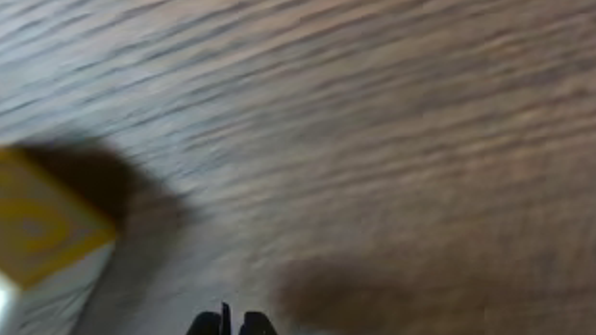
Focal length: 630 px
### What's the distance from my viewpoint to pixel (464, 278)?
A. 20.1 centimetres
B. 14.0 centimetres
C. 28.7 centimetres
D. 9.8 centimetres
D

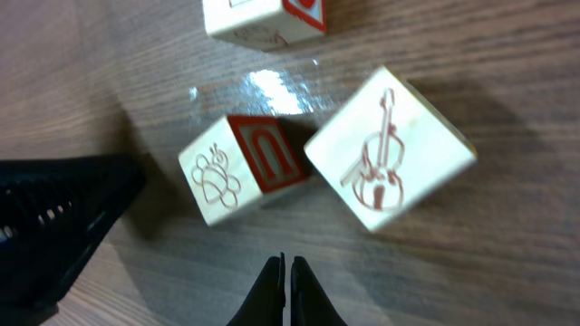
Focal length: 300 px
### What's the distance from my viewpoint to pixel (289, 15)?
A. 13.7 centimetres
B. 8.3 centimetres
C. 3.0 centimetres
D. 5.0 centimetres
B

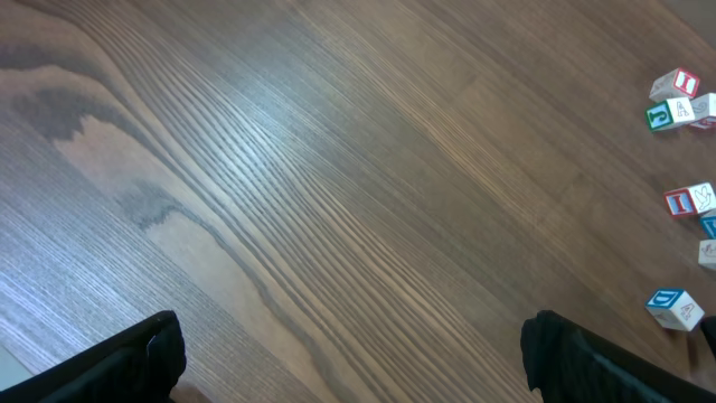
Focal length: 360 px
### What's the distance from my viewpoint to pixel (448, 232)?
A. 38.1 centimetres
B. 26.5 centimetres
A

